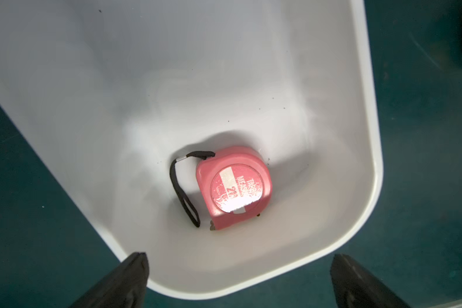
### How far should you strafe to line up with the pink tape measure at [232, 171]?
left 6 mm

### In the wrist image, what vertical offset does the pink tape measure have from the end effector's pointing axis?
up 9 mm

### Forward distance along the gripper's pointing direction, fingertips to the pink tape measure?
68 mm

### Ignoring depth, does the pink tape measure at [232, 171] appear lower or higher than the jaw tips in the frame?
higher

